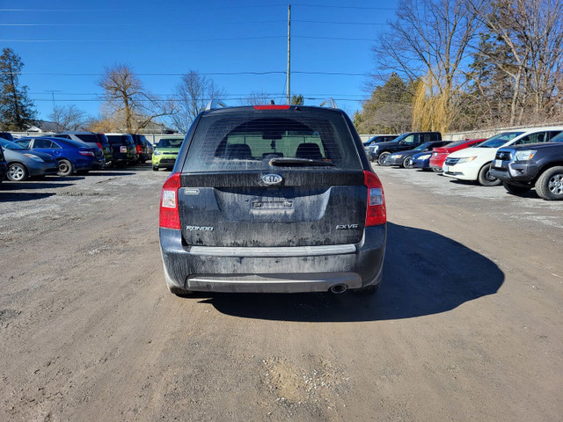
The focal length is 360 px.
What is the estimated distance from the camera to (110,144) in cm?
1941

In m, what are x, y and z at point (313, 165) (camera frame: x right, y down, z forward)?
(0.25, -0.35, 2.77)

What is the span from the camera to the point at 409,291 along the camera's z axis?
3.61m

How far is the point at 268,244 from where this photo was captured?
2.71m

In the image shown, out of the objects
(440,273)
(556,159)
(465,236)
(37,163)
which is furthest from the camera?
(37,163)

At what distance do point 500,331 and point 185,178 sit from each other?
108 inches

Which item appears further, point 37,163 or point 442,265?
point 37,163

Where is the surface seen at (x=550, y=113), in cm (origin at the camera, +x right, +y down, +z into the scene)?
(1544, -558, 2078)

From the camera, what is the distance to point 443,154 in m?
14.6

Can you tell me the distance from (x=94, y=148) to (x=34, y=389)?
15.1 m

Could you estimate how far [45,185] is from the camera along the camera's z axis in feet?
38.4

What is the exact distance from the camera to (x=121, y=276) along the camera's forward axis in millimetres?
4047

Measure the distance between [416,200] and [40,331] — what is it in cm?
840

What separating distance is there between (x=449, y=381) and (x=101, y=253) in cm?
437

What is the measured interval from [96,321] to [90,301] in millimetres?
461

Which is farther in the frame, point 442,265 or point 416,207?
point 416,207

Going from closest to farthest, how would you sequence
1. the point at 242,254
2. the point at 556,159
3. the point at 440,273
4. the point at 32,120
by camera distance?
1. the point at 242,254
2. the point at 440,273
3. the point at 556,159
4. the point at 32,120

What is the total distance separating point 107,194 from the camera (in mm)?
10227

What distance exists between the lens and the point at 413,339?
2754 millimetres

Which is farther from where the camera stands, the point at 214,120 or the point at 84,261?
the point at 84,261

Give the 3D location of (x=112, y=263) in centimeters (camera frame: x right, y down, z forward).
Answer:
(-210, 65, 449)

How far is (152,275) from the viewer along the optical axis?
4062 mm

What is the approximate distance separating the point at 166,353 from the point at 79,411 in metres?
0.65
